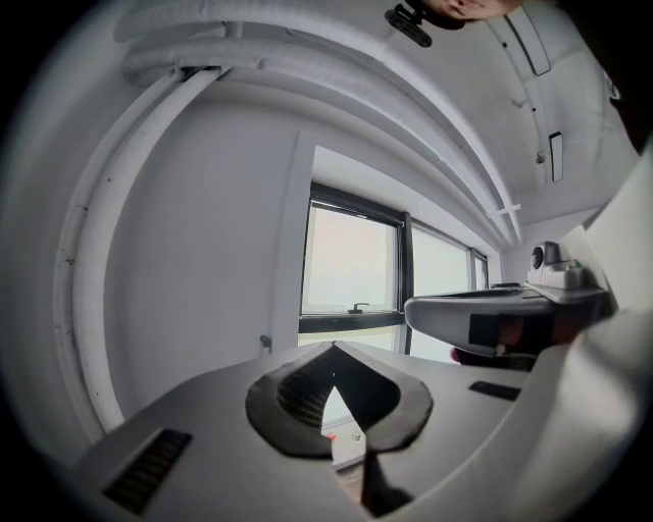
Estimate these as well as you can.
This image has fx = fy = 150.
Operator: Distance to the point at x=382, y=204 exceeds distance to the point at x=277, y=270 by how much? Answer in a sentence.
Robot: Depth-wise, the point at x=382, y=204 exceeds the point at x=277, y=270 by 63.7 centimetres.
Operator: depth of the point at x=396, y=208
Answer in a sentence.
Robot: In this image, the depth of the point at x=396, y=208 is roughly 119.5 centimetres.
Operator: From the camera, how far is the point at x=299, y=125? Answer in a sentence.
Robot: The point at x=299, y=125 is at a depth of 64.2 centimetres.
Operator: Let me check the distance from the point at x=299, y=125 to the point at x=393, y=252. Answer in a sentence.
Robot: The distance from the point at x=299, y=125 to the point at x=393, y=252 is 108.9 centimetres.
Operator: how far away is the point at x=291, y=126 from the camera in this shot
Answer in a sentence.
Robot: Looking through the camera, the point at x=291, y=126 is about 62.4 centimetres away.
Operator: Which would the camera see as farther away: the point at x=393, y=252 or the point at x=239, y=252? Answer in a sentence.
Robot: Of the point at x=393, y=252 and the point at x=239, y=252, the more distant from the viewpoint is the point at x=393, y=252.
